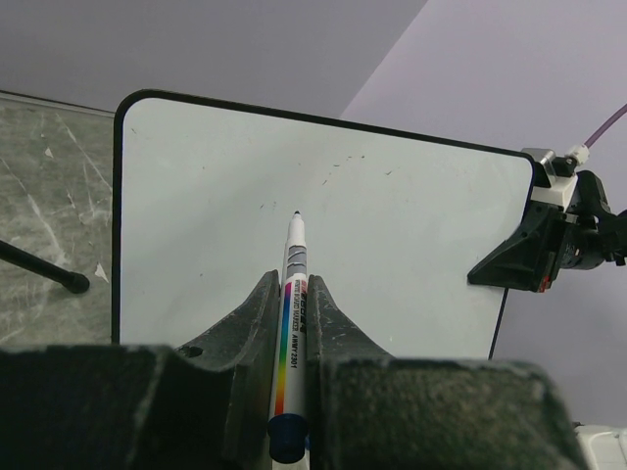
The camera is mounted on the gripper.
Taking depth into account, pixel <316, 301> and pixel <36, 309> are 35.4cm apart.
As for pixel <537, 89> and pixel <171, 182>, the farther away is pixel <537, 89>.
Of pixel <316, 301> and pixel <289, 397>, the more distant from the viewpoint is pixel <316, 301>.
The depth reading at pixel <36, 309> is 35.1cm.
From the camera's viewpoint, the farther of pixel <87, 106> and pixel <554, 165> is pixel <87, 106>.
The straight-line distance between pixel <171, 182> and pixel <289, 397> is 21.1cm.
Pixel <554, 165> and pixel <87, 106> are 67.8cm apart.
